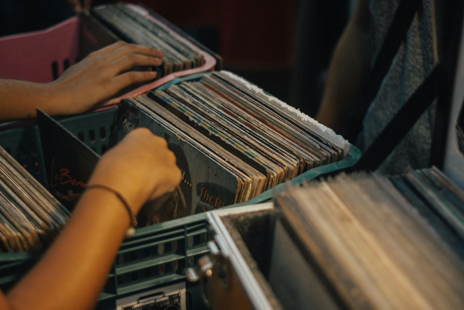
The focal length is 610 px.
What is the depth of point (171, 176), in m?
0.674
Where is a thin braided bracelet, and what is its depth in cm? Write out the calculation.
Position in the image: (124, 202)
Endpoints: (100, 184), (136, 227)
Apparent size = sqrt((136 - 100)^2 + (227 - 184)^2) = 56 px
Real size: about 5.8 cm
Distance from the camera = focal length * real size / apparent size = 610 * 5.8 / 56 = 63.2 cm
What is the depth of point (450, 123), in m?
0.713
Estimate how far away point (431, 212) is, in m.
0.608
